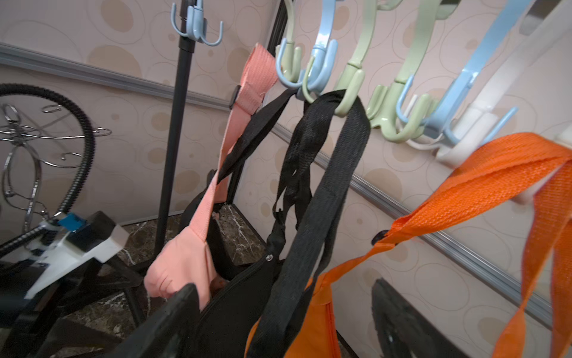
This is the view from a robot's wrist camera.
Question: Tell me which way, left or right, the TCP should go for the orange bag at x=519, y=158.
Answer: From what I can see, right.

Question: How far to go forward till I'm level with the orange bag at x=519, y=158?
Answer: Roughly 1.9 inches ahead of the tips.

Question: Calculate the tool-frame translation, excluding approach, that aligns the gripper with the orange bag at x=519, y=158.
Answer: Move the gripper 5.5 inches to the right and 1.8 inches up.

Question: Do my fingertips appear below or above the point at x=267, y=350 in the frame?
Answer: The fingertips appear above the point at x=267, y=350 in the frame.

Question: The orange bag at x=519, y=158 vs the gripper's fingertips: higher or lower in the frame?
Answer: In the frame, the orange bag at x=519, y=158 appears higher than the gripper's fingertips.

